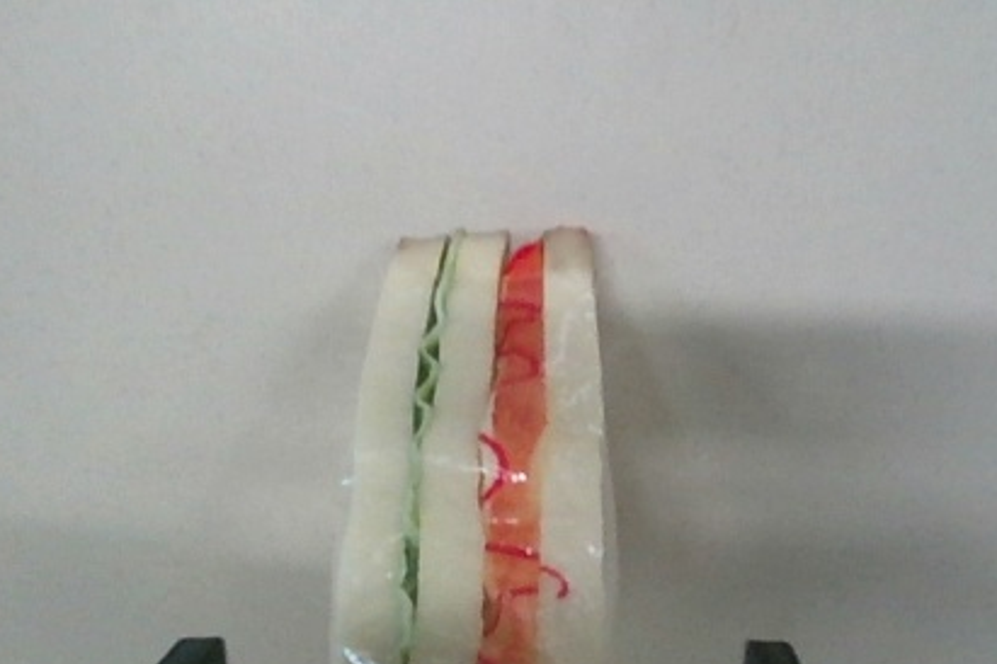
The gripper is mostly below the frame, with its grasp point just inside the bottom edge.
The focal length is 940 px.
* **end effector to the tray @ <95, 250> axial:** 8 centimeters
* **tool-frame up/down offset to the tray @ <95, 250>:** Up: 7 centimeters
